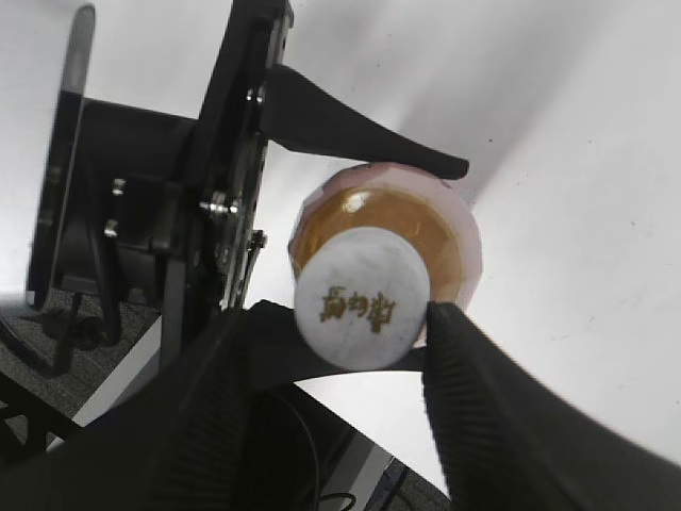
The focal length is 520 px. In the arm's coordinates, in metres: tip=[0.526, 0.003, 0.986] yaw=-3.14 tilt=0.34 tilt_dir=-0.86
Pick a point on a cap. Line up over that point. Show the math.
Cap: at (362, 296)
Spot straight below the gripper: (337, 346)
Gap right in the image ~ 0.006 m
Gap up in the image ~ 0.014 m
Image right, in the arm's axes = (cos(yaw), sin(yaw)) = (cos(-3.14), sin(-3.14)) = (-1.000, -0.002)
Image up, in the arm's axes = (-sin(yaw), cos(yaw)) = (0.002, -1.000)
Move = gap right * image right + gap up * image up = 0.006 * (-1.000, -0.002) + 0.014 * (0.002, -1.000) = (-0.006, -0.014) m
Goal = tip + move = (0.526, 0.003) + (-0.006, -0.014) = (0.520, -0.011) m
Distance to move = sqrt((-0.006)**2 + (-0.014)**2) = 0.015 m
Lined up to begin with (within 0.02 m)? 0.015 < 0.02, so yes
